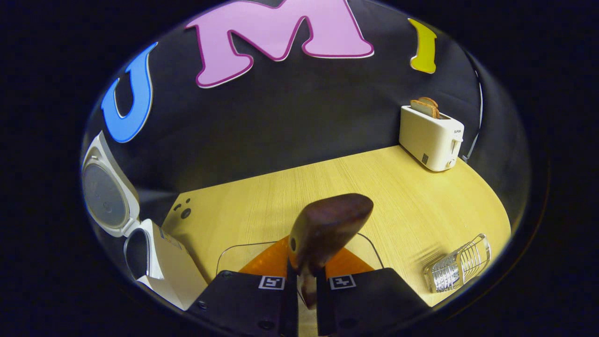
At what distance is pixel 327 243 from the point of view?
6.4cm

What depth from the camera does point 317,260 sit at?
6.9cm

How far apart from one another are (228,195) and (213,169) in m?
0.104

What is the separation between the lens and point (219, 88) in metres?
0.214

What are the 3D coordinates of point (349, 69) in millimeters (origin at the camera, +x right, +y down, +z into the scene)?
(104, -247, 237)

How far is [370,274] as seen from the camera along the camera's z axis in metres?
0.061

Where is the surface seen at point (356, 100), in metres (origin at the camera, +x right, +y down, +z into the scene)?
(0.133, -0.197, 0.307)

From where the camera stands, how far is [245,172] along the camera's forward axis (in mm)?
439

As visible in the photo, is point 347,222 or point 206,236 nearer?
point 347,222

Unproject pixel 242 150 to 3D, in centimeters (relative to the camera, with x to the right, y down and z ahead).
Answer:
(-15.2, -6.4, 36.7)

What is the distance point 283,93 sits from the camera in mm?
264

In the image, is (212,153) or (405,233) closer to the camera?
(405,233)

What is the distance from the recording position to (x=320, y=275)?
7.3 centimetres

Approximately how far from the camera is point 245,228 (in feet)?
1.054

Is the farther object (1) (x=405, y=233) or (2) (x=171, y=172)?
(2) (x=171, y=172)

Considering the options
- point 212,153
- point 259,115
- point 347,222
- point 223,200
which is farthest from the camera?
point 223,200

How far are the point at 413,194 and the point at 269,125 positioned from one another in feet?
1.283

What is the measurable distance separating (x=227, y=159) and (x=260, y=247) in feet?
0.886

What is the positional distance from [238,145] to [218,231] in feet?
0.842

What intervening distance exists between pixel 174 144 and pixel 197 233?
0.920 ft

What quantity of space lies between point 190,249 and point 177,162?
28.5cm

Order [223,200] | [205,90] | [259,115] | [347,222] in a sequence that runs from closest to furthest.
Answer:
[347,222], [205,90], [259,115], [223,200]

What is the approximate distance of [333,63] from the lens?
8.70 inches
